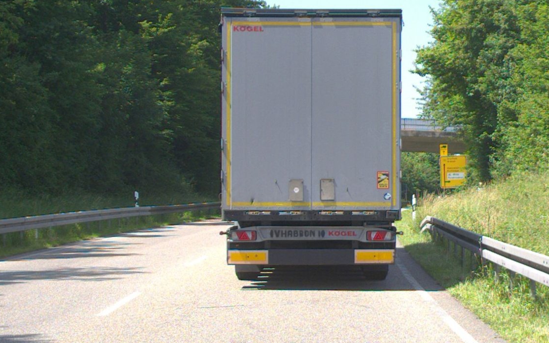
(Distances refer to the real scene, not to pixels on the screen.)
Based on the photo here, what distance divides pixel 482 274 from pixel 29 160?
37.1 meters

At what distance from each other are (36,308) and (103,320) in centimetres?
172

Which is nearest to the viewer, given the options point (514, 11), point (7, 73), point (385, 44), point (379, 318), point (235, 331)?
point (235, 331)

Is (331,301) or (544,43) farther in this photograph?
(544,43)

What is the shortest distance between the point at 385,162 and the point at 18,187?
37.8 metres

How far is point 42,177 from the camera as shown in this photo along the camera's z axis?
204 ft

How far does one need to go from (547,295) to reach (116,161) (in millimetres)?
60027

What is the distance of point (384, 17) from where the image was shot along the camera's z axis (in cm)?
2302

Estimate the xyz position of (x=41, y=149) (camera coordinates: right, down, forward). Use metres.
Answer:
(-8.55, -0.79, 61.92)

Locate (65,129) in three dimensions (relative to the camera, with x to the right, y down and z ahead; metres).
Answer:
(-8.19, -1.64, 66.20)

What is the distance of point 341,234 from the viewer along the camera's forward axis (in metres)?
23.0

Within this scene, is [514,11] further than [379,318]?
Yes

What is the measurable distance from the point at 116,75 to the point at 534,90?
1696 centimetres

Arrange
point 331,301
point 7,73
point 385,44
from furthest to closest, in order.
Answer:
1. point 7,73
2. point 385,44
3. point 331,301

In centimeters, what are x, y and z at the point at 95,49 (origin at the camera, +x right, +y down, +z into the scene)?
(-724, -492, 6833)

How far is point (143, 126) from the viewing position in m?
80.3

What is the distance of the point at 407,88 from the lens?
22.7m

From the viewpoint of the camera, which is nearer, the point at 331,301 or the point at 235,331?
the point at 235,331

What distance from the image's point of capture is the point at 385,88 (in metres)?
23.0

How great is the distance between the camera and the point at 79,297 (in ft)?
72.5

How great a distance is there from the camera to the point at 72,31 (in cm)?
6391

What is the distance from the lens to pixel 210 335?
54.8 feet

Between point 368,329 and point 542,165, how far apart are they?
49590 millimetres
